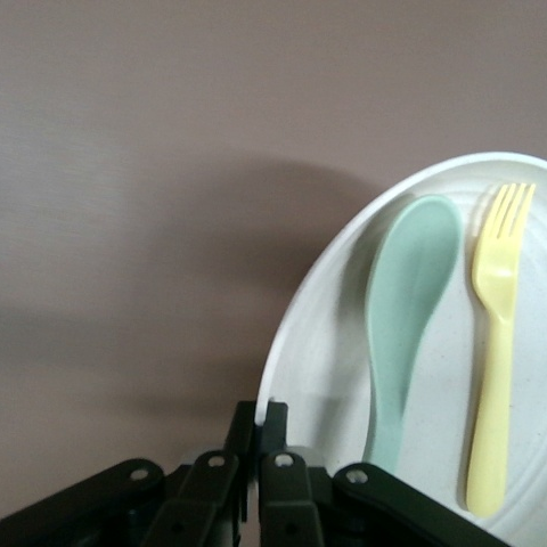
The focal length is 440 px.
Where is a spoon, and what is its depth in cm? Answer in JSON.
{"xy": [419, 247], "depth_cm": 17.6}
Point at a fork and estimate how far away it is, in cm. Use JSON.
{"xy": [496, 259], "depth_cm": 20.1}
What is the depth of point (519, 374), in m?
0.226
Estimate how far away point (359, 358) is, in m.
0.190
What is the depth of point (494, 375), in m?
0.215
